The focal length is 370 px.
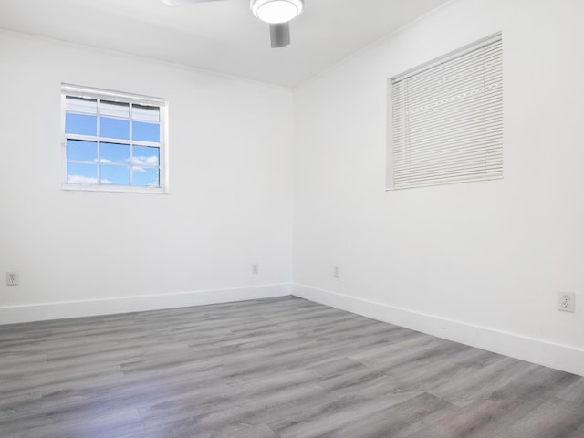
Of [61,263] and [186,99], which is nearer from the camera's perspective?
[61,263]

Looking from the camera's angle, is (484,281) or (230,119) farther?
(230,119)

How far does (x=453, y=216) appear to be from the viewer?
2689 millimetres

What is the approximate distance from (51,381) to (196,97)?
2.98 metres

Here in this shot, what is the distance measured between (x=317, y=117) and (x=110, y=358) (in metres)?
3.11

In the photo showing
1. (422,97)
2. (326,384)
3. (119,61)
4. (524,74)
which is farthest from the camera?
(119,61)

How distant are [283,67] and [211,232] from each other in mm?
1939

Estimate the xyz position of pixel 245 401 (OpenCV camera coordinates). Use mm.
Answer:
(-216, 854, 1729)

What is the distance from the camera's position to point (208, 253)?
158 inches

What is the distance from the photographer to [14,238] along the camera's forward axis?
316cm

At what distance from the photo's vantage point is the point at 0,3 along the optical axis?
2.75 metres

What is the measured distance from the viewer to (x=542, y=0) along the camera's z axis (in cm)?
221

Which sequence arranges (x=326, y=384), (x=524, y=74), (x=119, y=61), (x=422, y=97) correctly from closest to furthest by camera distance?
1. (x=326, y=384)
2. (x=524, y=74)
3. (x=422, y=97)
4. (x=119, y=61)

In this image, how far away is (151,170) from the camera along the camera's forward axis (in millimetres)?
3852

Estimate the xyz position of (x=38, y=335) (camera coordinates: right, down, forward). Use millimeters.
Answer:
(-1918, 881, 2791)

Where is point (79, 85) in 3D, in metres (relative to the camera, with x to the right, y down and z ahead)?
(-1.97, -1.24, 3.43)

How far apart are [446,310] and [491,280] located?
0.43m

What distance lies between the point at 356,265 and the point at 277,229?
1.25 metres

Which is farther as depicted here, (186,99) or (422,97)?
(186,99)

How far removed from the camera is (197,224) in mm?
3961

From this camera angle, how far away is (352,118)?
365 centimetres

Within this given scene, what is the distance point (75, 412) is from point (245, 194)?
115 inches

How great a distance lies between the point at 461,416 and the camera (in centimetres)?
158
